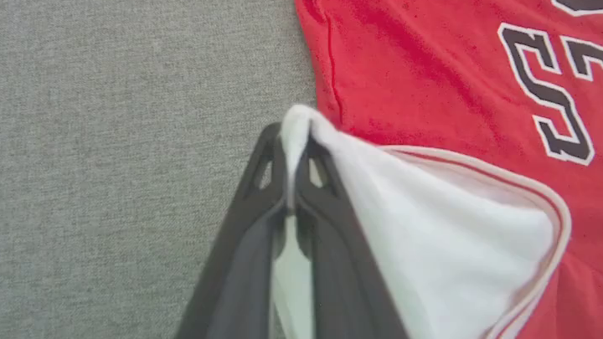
* **the spot at (404, 2) depth beyond the spot at (59, 200) (centimeters):** 3.0
* **direct distance the spot at (267, 245)–the spot at (404, 2) (centimeters):** 16.7
* **3D dist the spot at (4, 117) to the spot at (59, 200) (centimeters):** 4.9
